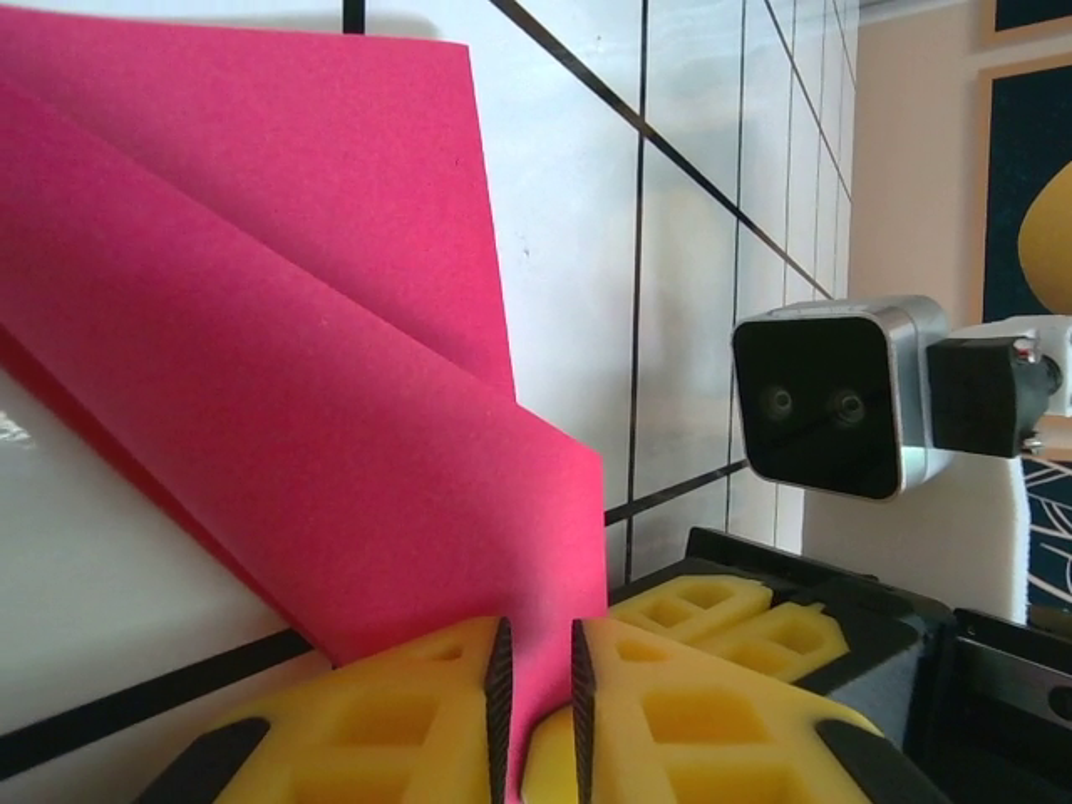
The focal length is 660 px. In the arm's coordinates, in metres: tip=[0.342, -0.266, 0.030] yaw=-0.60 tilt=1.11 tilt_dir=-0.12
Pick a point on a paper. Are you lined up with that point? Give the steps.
Paper: at (302, 369)
Going straight down, the gripper lands at: (511, 640)
Error right in the image ≈ -0.032 m
Error up in the image ≈ 0.038 m
Image right, in the arm's axes = (cos(yaw), sin(yaw)) = (cos(-0.60), sin(-0.60)) = (0.825, -0.565)
Image up, in the arm's axes = (-sin(yaw), cos(yaw)) = (0.565, 0.825)
Move = error right × image right + error up × image up = -0.032 × (0.825, -0.565) + 0.038 × (0.565, 0.825) = (-0.005, 0.049) m
Target = tip + move = (0.342, -0.266) + (-0.005, 0.049) = (0.337, -0.217) m
Length of the move = √((-0.005)² + 0.049²) = 0.049 m
Lined up (within 0.02 m)? 0.049 ≥ 0.02, so no
